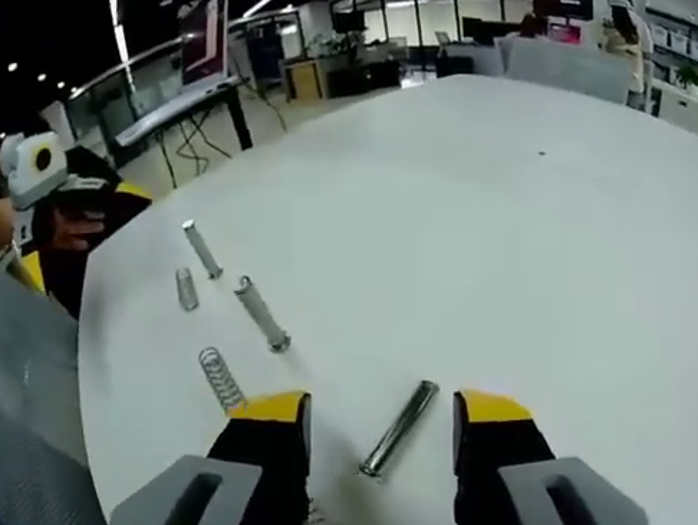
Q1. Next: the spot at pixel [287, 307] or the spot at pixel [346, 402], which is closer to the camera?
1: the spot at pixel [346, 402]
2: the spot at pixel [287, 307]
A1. 1: the spot at pixel [346, 402]

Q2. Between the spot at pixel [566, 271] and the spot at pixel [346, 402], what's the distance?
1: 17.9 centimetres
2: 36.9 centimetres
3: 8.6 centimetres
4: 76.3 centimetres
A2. 1: 17.9 centimetres

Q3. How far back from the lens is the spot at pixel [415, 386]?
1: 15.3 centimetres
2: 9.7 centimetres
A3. 1: 15.3 centimetres

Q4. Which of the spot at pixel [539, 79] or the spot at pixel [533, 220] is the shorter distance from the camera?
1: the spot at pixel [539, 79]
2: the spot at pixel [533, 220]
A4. 2: the spot at pixel [533, 220]

